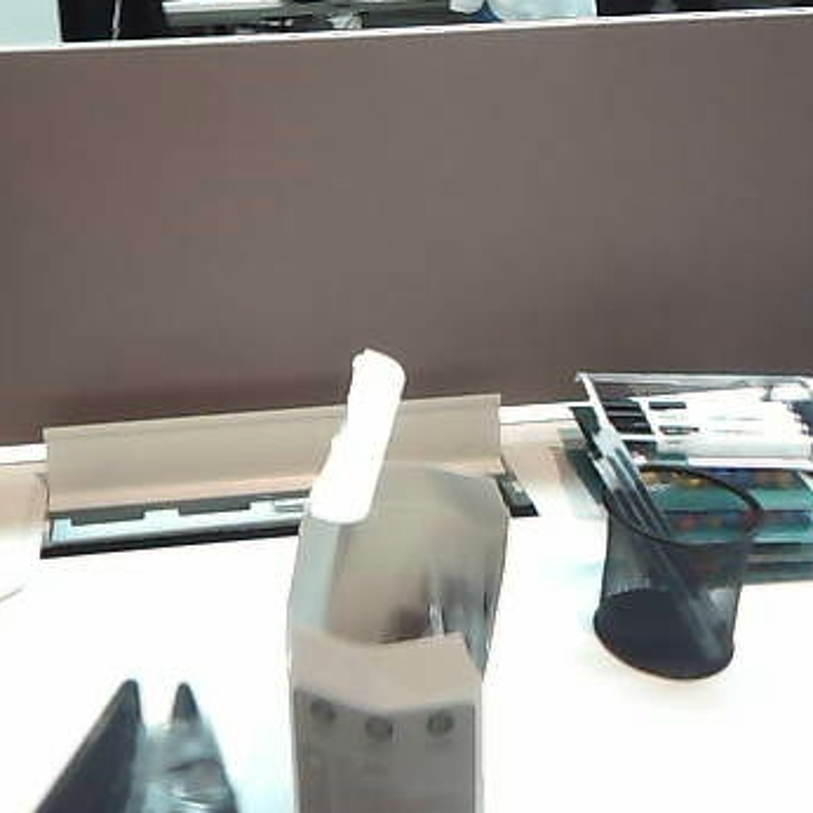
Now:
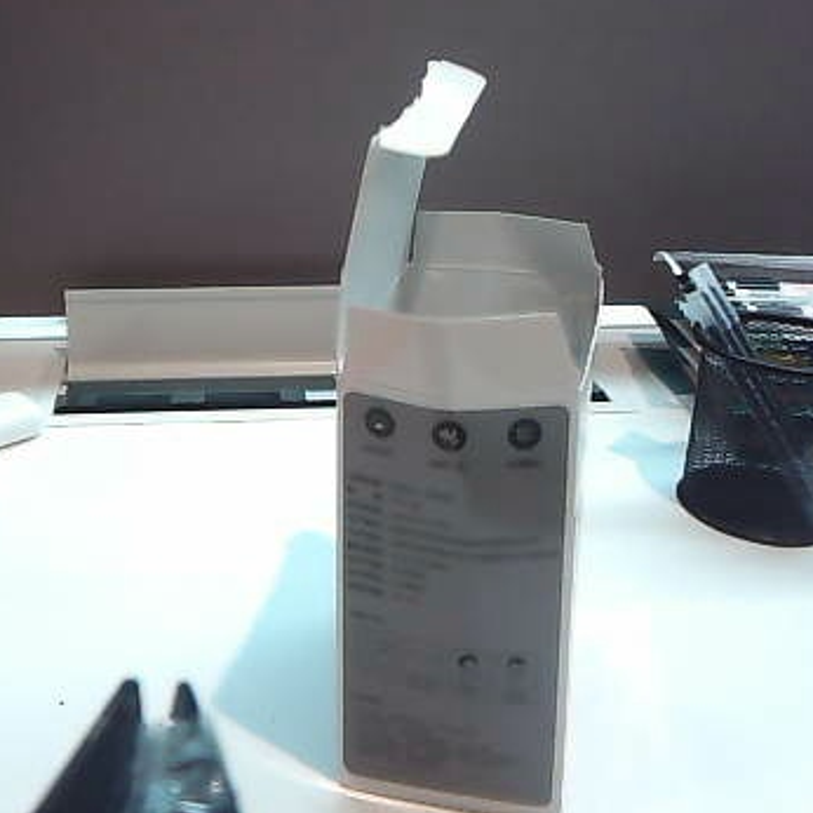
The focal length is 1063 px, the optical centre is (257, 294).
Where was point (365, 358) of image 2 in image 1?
[307, 673]
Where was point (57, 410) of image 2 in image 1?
[42, 553]
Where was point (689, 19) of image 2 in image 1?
[603, 158]
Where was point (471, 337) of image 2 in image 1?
[391, 659]
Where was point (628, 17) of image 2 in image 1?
[547, 159]
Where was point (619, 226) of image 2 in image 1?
[546, 337]
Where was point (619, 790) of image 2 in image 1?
out of view
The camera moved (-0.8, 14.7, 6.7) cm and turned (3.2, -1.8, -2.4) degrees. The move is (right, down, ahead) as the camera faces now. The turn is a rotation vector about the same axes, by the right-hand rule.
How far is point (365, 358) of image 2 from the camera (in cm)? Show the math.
In image 1: (307, 673)
Lens distortion: small
Without the rotation = (307, 673) rotated by (-3.2, 1.8, 2.4) degrees = (324, 745)
Disparity in y = 745 - 358 = 387 px
Pixels from centre = 745 - 294 = 451 px
Depth = (focal length · move down - pixels from centre · move ahead) / disparity = (1063 · 14.7 - 451 · 6.7) / 387 = (15626.1 - 3021.7) / 387 = 12604.4 / 387 = 32.6 cm
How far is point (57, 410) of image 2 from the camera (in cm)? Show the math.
In image 1: (42, 553)
Lens distortion: small
Without the rotation = (42, 553) rotated by (-3.2, 1.8, 2.4) degrees = (62, 606)
Disparity in y = 606 - 410 = 196 px
Pixels from centre = 606 - 294 = 312 px
Depth = (focal length · move down - pixels from centre · move ahead) / disparity = (1063 · 14.7 - 312 · 6.7) / 196 = (15626.1 - 2090.4) / 196 = 13535.7 / 196 = 69.1 cm
